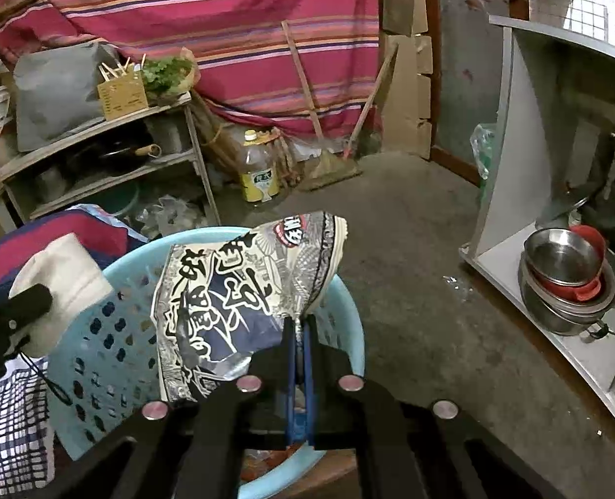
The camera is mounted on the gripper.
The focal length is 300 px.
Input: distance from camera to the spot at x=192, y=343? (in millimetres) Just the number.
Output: 137
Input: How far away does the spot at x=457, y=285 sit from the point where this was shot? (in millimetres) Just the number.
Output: 866
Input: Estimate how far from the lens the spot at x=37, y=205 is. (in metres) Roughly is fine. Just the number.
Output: 0.79
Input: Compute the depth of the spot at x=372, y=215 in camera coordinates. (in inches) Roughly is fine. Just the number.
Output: 47
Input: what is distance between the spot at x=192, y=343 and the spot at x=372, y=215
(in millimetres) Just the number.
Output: 1115
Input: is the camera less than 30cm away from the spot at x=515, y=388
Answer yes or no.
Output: No.
